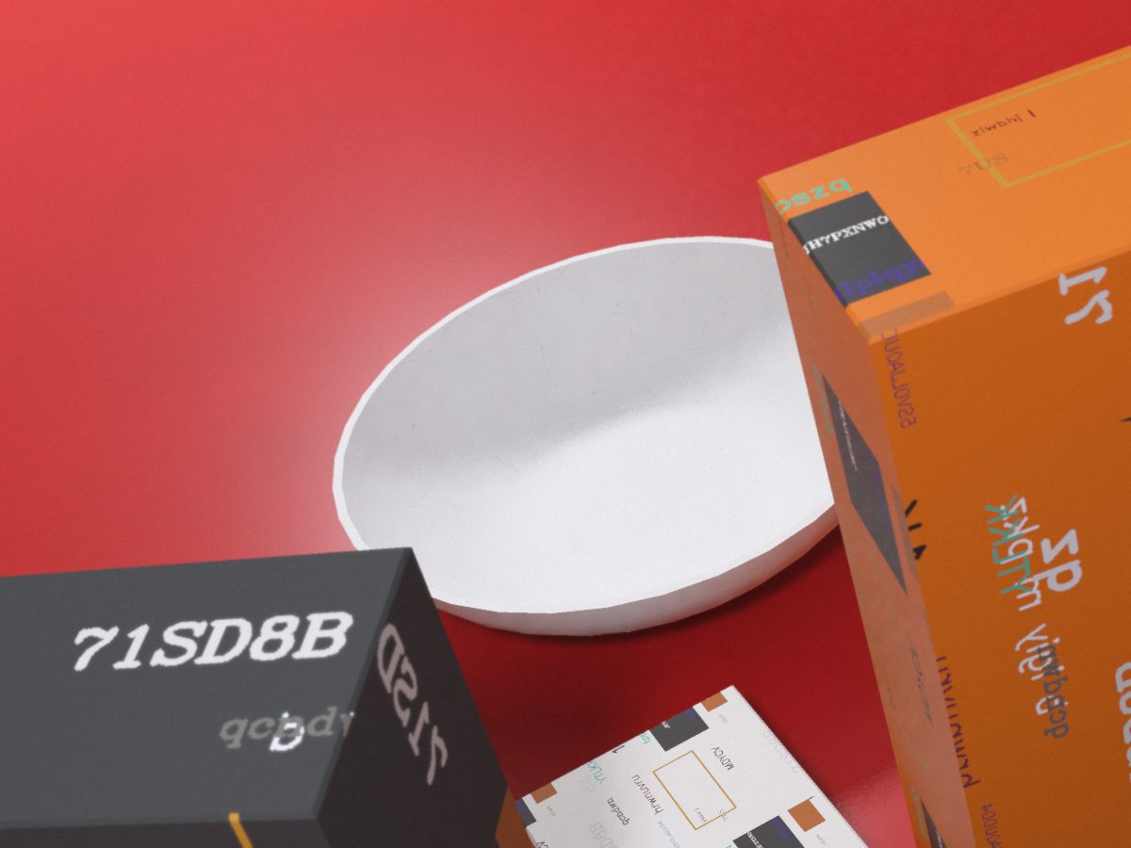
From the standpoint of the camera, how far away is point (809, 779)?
53.7 cm

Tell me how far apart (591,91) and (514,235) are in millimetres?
111

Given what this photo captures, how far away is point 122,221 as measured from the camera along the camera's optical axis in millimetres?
938

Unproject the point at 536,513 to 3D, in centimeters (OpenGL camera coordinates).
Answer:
(-1.0, -2.9, -68.9)

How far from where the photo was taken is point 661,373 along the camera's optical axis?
72.2cm

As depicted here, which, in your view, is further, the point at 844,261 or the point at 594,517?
the point at 594,517

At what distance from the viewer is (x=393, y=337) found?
2.638 ft

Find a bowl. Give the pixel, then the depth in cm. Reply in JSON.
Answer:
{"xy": [596, 443], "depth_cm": 71.1}

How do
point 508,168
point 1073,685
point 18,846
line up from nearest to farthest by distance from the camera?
1. point 18,846
2. point 1073,685
3. point 508,168

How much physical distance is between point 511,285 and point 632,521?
0.105 m

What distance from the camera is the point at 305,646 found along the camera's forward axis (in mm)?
345

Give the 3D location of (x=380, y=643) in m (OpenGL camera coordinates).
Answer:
(-0.031, -0.036, -0.343)

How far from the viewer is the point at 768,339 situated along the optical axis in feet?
2.317

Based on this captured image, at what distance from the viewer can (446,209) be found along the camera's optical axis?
0.871 m

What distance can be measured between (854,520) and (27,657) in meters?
0.172

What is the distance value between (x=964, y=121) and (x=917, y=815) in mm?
182

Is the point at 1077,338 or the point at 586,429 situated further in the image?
the point at 586,429

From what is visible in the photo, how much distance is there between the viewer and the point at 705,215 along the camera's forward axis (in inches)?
32.09
